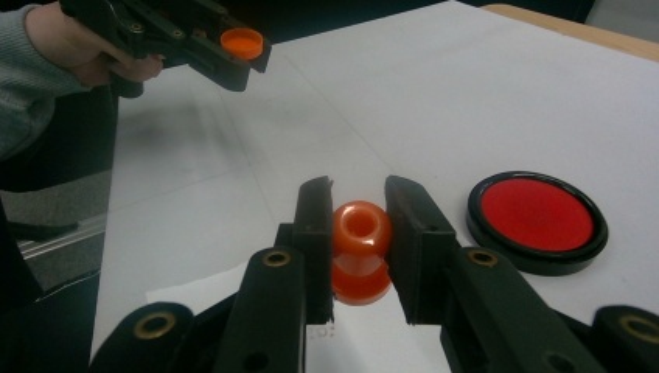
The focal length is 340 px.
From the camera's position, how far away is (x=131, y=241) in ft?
0.720

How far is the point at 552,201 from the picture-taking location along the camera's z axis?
7.58 inches

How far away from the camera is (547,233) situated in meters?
0.176

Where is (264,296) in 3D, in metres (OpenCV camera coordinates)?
(-0.011, 0.018, 0.055)

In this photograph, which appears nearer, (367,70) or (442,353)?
(442,353)

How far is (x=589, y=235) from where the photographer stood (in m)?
0.173

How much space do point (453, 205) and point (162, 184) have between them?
21.3cm

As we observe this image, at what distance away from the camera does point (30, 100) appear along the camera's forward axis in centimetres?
26.6

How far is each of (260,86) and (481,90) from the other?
0.735 feet

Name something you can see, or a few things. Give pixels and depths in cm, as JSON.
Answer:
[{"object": "cap", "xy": [240, 44], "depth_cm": 21.7}]

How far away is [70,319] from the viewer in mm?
288

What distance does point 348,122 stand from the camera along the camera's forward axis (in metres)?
0.299

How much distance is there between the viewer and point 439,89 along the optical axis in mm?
325

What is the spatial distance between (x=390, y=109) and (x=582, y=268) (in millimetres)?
190

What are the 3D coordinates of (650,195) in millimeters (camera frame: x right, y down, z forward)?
(194, 5, 203)

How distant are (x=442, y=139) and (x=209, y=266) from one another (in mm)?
193

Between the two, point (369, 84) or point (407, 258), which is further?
point (369, 84)

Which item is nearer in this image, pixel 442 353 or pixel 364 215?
pixel 364 215
